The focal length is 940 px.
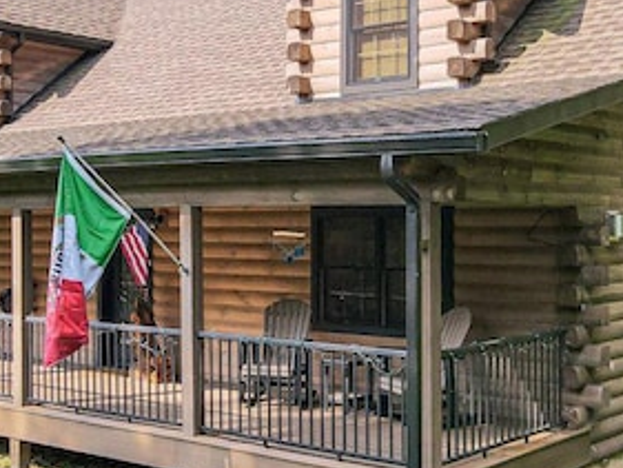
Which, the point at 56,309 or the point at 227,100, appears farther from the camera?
the point at 227,100

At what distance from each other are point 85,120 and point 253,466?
618cm

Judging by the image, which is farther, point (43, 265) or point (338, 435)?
point (43, 265)

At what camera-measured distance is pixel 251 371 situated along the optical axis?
9.29m

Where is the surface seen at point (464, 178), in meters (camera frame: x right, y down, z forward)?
(1.07, -0.39, 6.50)

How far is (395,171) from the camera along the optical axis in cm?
635

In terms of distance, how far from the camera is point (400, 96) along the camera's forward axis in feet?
30.7

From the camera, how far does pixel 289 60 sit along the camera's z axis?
33.4ft

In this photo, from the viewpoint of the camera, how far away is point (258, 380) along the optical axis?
28.7 ft

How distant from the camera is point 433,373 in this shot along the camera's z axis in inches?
260

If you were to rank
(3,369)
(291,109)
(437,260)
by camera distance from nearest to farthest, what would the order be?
(437,260), (291,109), (3,369)

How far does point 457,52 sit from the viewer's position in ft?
29.6

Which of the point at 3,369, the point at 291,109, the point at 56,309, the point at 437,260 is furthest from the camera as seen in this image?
the point at 3,369

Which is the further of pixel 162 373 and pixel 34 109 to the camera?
pixel 34 109

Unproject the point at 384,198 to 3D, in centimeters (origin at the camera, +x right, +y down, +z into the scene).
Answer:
(53, -26, 679)

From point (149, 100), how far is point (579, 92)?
6534mm

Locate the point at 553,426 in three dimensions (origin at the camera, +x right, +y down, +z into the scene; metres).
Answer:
(2.09, 1.66, 8.06)

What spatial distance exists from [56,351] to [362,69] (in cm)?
421

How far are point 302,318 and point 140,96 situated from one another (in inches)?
161

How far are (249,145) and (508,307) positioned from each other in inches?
125

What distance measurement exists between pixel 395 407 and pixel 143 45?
25.6ft

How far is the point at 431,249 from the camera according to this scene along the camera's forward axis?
6.61m

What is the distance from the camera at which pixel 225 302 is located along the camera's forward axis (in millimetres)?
11287
